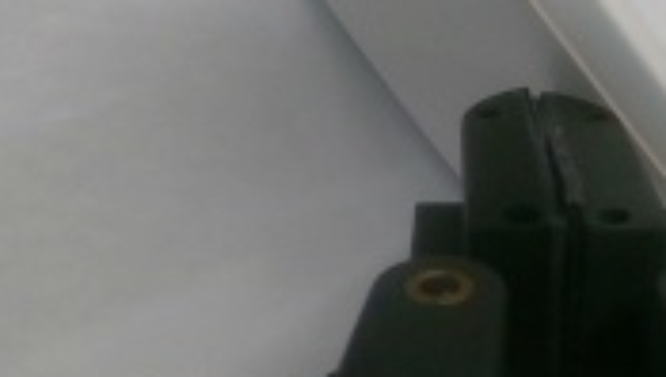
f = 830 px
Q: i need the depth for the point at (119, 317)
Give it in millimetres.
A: 126 mm.
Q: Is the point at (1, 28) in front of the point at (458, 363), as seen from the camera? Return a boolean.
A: False
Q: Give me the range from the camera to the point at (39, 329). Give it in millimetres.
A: 123 mm.
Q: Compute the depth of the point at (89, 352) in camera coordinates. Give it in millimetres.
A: 124 mm.
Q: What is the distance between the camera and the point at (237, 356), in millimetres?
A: 129 mm.
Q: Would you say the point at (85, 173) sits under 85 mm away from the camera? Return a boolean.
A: False
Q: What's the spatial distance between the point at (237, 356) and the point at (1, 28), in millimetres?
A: 59 mm.
